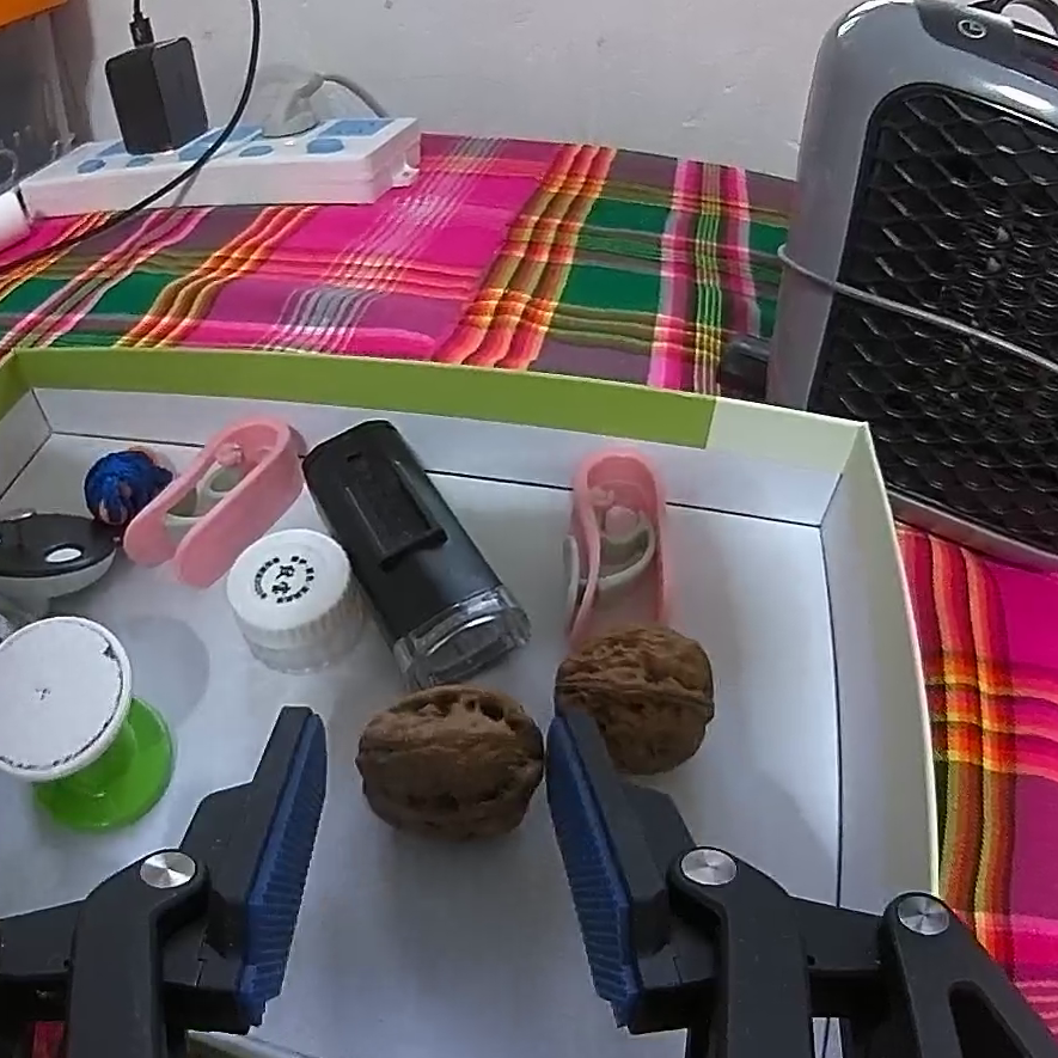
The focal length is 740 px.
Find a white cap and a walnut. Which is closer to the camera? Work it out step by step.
White cap: at (292, 595), depth ≈ 14.7 cm
Walnut: at (446, 771), depth ≈ 11.5 cm
Depths: 11.5 < 14.7
Closer to the camera: walnut
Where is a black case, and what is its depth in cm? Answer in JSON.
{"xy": [413, 544], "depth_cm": 14.8}
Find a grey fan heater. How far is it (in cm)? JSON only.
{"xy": [1020, 279], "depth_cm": 11.0}
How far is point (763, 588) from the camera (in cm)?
16.0
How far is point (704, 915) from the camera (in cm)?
7.0
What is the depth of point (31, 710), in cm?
11.7
